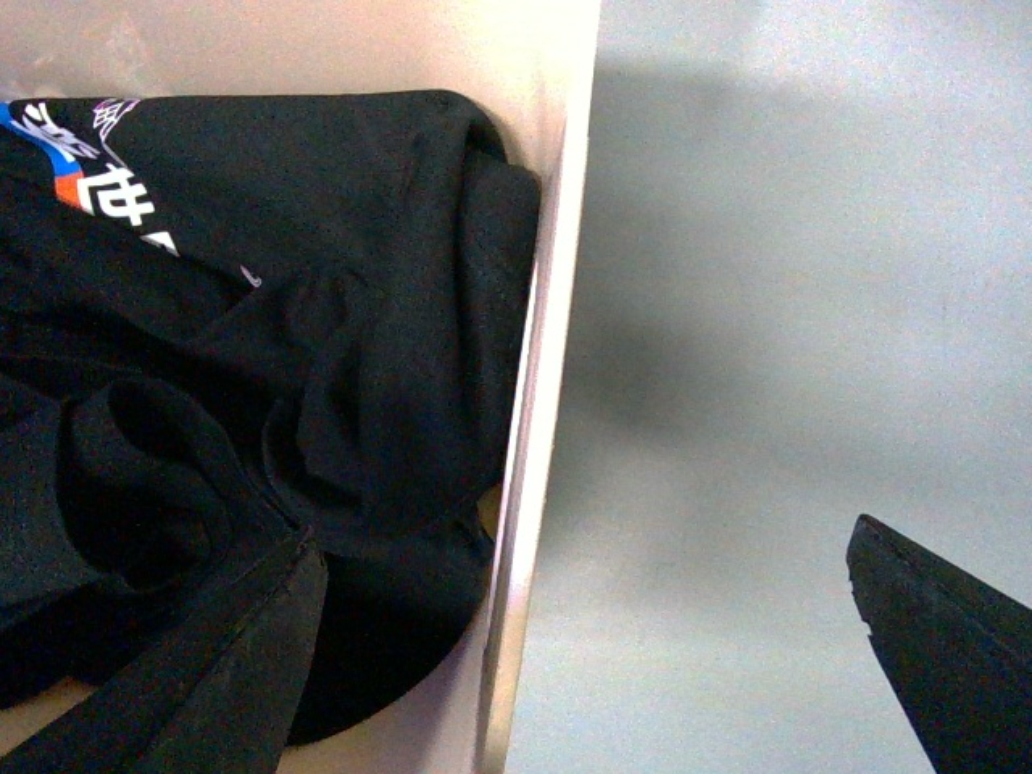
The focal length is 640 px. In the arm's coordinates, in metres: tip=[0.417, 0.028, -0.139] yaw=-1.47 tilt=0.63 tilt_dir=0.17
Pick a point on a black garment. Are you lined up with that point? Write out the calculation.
Black garment: at (328, 281)
Spot straight below the gripper: (549, 486)
Gap right in the picture ≈ -0.095 m
Gap up in the picture ≈ 0.086 m
Picture right, in the arm's axes = (cos(yaw), sin(yaw)) = (cos(-1.47), sin(-1.47)) = (0.101, -0.995)
Picture up, in the arm's axes = (-sin(yaw), cos(yaw)) = (0.995, 0.101)
Move = gap right × picture right + gap up × picture up = -0.095 × (0.101, -0.995) + 0.086 × (0.995, 0.101) = (0.076, 0.103) m
New position = tip + move = (0.417, 0.028) + (0.076, 0.103) = (0.493, 0.131) m
Distance to move = √(0.076² + 0.103²) = 0.128 m
Lined up (within 0.02 m)? 0.128 ≥ 0.02, so no
